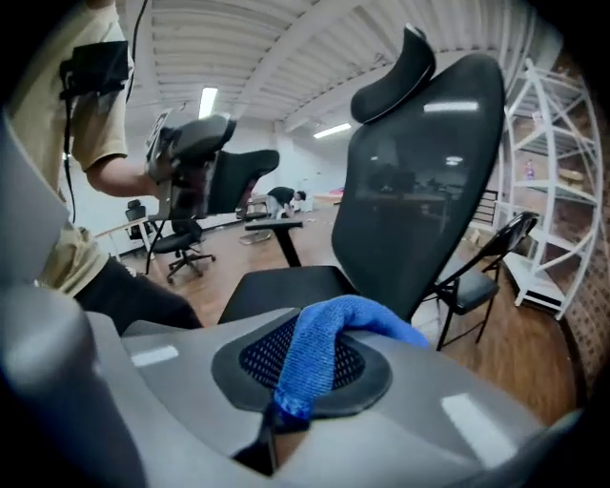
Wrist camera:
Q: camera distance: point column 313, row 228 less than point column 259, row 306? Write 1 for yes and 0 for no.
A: 0
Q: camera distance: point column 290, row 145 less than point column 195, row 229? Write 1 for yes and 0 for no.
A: 0
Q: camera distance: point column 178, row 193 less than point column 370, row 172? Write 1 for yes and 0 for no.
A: 1
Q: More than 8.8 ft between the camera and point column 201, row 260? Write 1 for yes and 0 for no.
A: 0
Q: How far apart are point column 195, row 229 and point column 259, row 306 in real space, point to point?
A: 5.1 ft
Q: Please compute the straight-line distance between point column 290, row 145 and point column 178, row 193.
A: 15.3 ft
